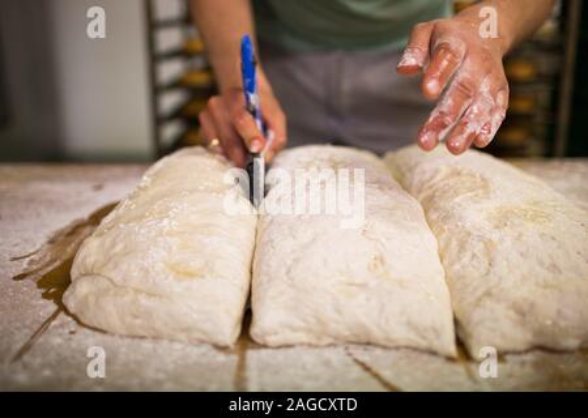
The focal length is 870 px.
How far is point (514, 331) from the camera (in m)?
0.902
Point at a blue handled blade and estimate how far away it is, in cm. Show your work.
Pixel: (256, 114)
Endpoints: (247, 35), (259, 205)
Size in the image = √((259 - 247)² + (205 - 35)²) = 170 px
Actual size ≈ 22.0 cm
Distance = focal length × actual size / size in the image = 870 × 22.0 / 170 = 112.6 cm
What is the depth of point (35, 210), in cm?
128.0
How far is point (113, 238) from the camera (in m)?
1.010
